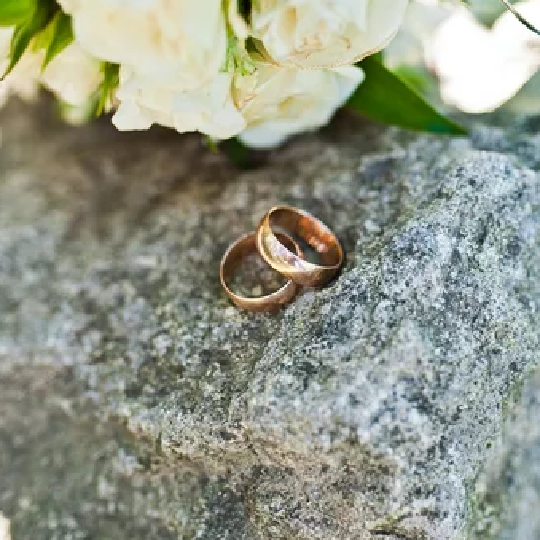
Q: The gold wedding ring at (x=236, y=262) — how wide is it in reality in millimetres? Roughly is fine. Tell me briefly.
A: I'd put it at 21 millimeters.
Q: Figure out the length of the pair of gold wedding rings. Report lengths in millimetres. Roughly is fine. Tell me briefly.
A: Roughly 32 millimeters at its longest.
